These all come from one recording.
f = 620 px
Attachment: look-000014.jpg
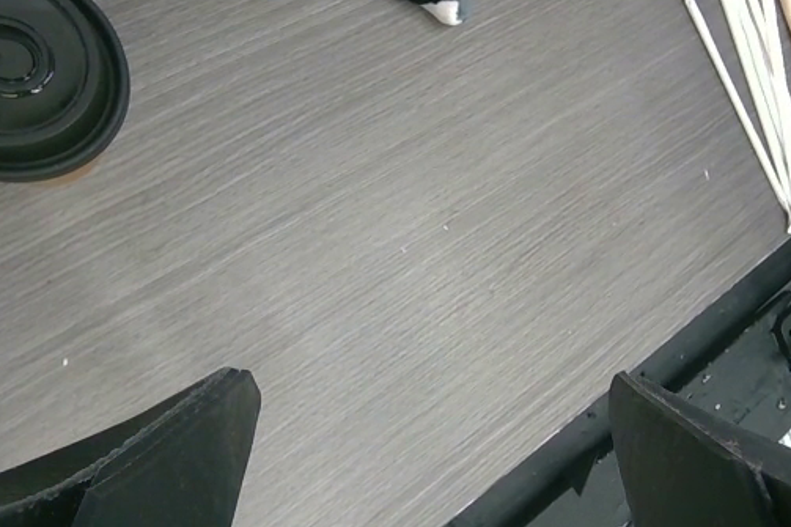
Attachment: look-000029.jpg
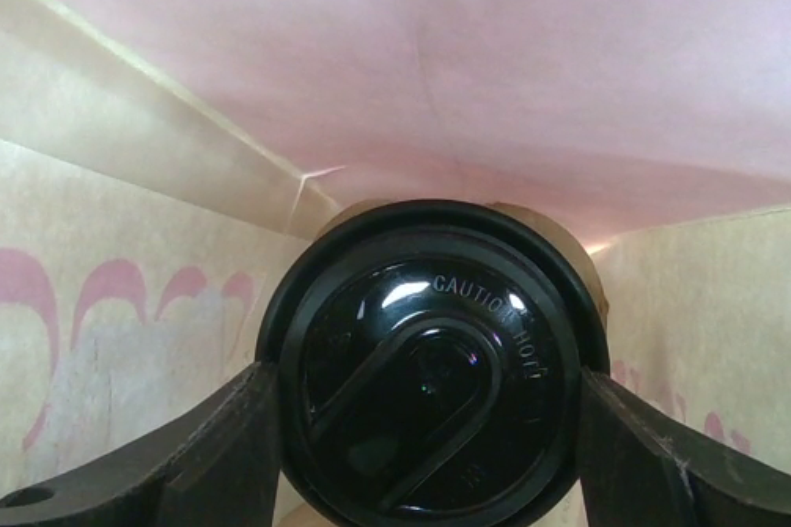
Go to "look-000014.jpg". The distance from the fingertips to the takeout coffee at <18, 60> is 21 cm.
